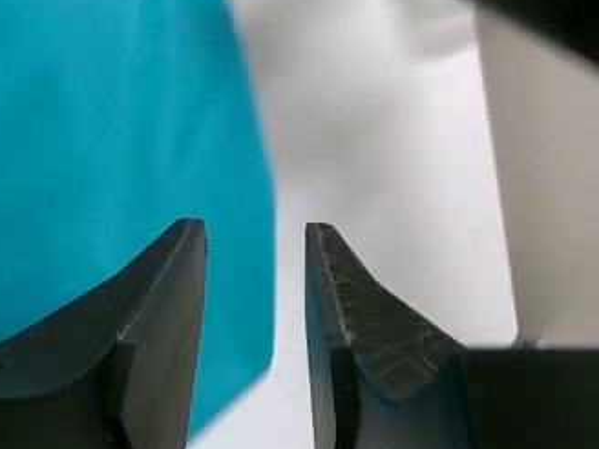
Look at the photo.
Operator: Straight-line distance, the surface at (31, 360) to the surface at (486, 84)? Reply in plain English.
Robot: It's about 66.0cm.
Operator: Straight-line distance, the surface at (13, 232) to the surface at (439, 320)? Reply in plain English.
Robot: It's about 38.4cm.
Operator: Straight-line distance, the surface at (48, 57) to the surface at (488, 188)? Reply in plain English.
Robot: It's about 49.5cm.
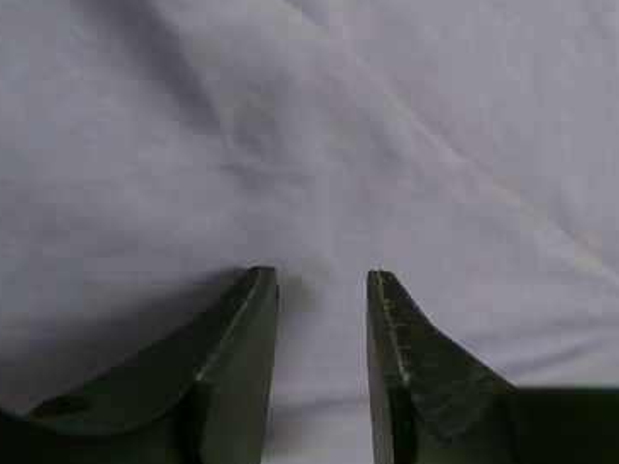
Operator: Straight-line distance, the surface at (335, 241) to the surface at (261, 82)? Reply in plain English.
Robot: It's about 4.9cm.
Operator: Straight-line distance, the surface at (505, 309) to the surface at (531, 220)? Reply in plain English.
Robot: It's about 3.2cm.
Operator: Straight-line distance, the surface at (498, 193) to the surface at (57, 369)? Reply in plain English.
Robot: It's about 13.5cm.
